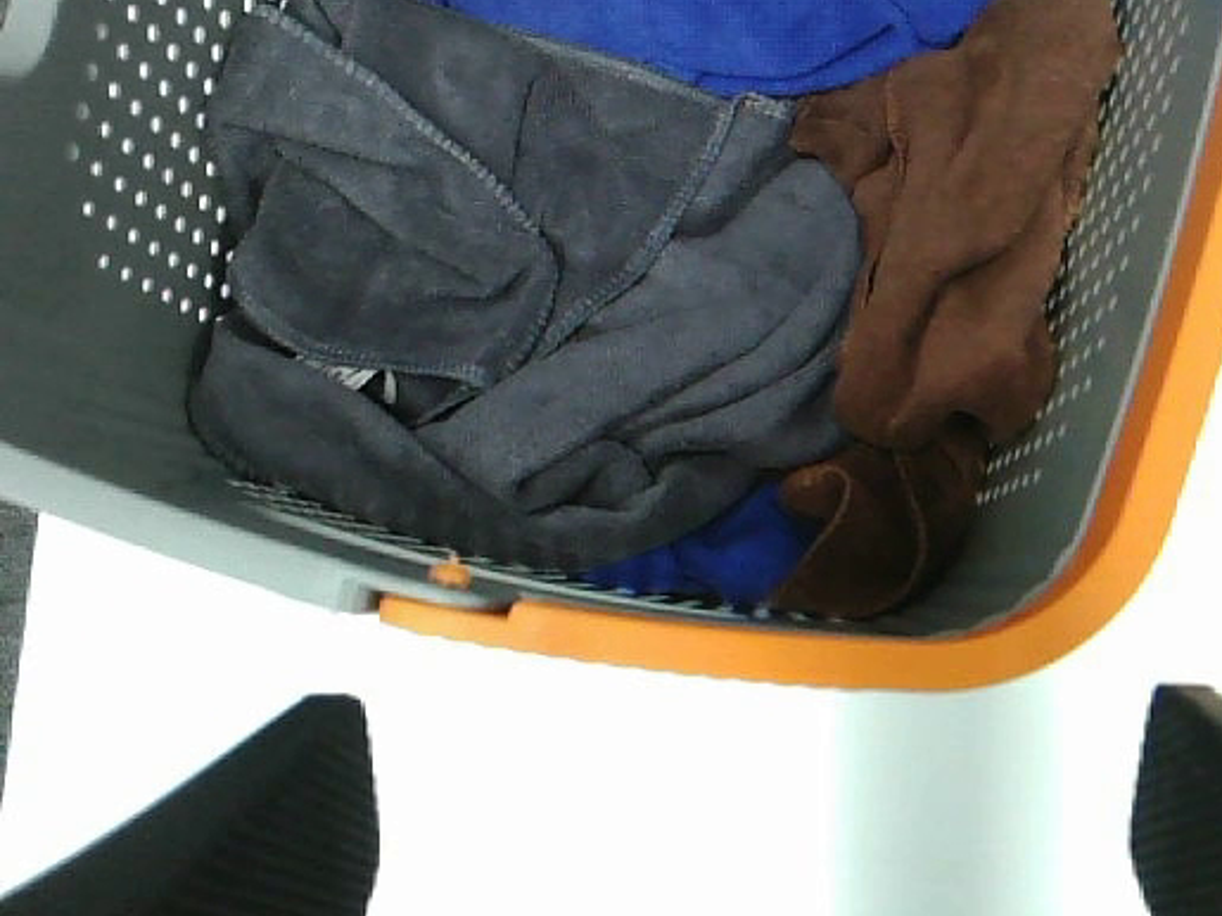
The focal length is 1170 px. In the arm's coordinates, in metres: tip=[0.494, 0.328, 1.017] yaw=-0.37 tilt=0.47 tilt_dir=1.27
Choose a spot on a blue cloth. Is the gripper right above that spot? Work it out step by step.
Blue cloth: pixel (767, 20)
Spot straight below the gripper: (760, 693)
Offset right in the picture ≈ -0.001 m
Offset up in the picture ≈ 0.211 m
Picture right, in the arm's axes = (cos(yaw), sin(yaw)) = (cos(-0.37), sin(-0.37)) = (0.932, -0.362)
Picture up, in the arm's axes = (-sin(yaw), cos(yaw)) = (0.362, 0.932)
Move = offset right × picture right + offset up × picture up = -0.001 × (0.932, -0.362) + 0.211 × (0.362, 0.932) = (0.075, 0.197) m
New position = tip + move = (0.494, 0.328) + (0.075, 0.197) = (0.569, 0.525) m
Length of the move = √(0.075² + 0.197²) = 0.211 m
Lined up (within 0.02 m)? 0.211 ≥ 0.02, so no
